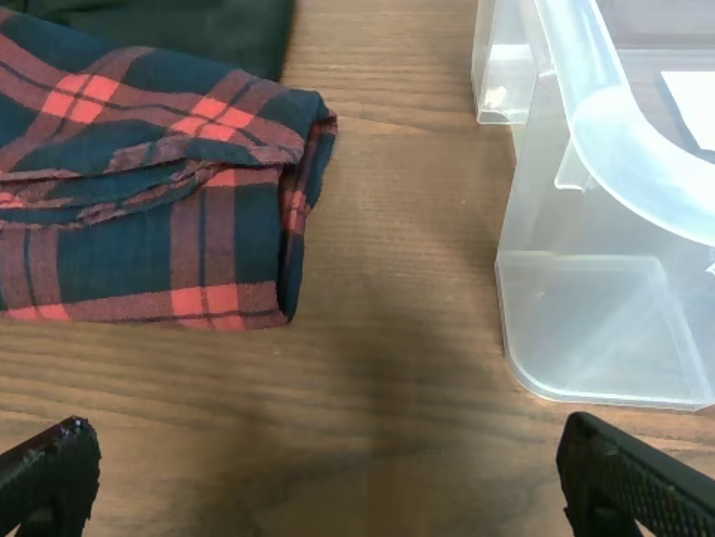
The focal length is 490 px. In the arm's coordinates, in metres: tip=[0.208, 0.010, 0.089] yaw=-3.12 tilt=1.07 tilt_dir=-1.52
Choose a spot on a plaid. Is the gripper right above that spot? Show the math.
Plaid: at (81, 176)
Going straight down, the gripper lands at: (328, 518)
Offset right in the image ~ -0.110 m
Offset up in the image ~ 0.130 m
Image right, in the arm's axes = (cos(yaw), sin(yaw)) = (cos(-3.12), sin(-3.12)) = (-1.000, -0.022)
Image up, in the arm's axes = (-sin(yaw), cos(yaw)) = (0.022, -1.000)
Move = offset right * image right + offset up * image up = -0.110 * (-1.000, -0.022) + 0.130 * (0.022, -1.000) = (0.113, -0.128) m
Target = tip + move = (0.208, 0.010) + (0.113, -0.128) = (0.321, -0.118) m
Length of the move = sqrt(0.113**2 + (-0.128)**2) = 0.171 m
Lined up (within 0.02 m)? 0.171 >= 0.02, so no
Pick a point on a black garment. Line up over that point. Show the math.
Black garment: at (227, 30)
Going straight down, the gripper lands at: (328, 518)
Offset right in the image ~ -0.059 m
Offset up in the image ~ 0.256 m
Image right, in the arm's axes = (cos(yaw), sin(yaw)) = (cos(-3.12), sin(-3.12)) = (-1.000, -0.022)
Image up, in the arm's axes = (-sin(yaw), cos(yaw)) = (0.022, -1.000)
Move = offset right * image right + offset up * image up = -0.059 * (-1.000, -0.022) + 0.256 * (0.022, -1.000) = (0.065, -0.255) m
Target = tip + move = (0.208, 0.010) + (0.065, -0.255) = (0.273, -0.245) m
Length of the move = sqrt(0.065**2 + (-0.255)**2) = 0.263 m
Lined up before moving (within 0.02 m)? 0.263 >= 0.02, so no
